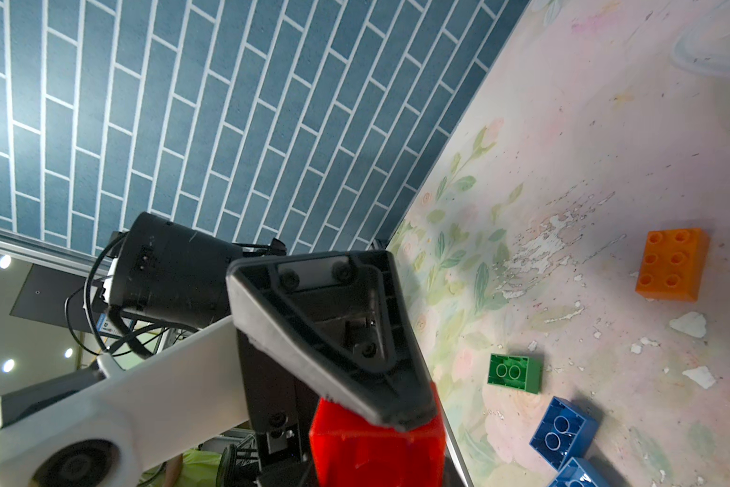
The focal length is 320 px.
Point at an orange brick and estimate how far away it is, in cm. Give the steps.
Location: (672, 264)
Endpoints: (665, 300), (680, 229)
Size in pixels = sqrt((680 - 665)^2 + (300 - 229)^2) = 73 px
Physical size: about 5.1 cm
Distance = focal length * physical size / size in pixels = 320 * 5.1 / 73 = 22.4 cm
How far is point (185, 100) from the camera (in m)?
0.532
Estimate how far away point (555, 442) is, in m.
0.277
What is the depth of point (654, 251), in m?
0.251
